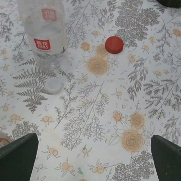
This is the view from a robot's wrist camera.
For the loose red cap seen at [114, 44], the width is 0.04 m.
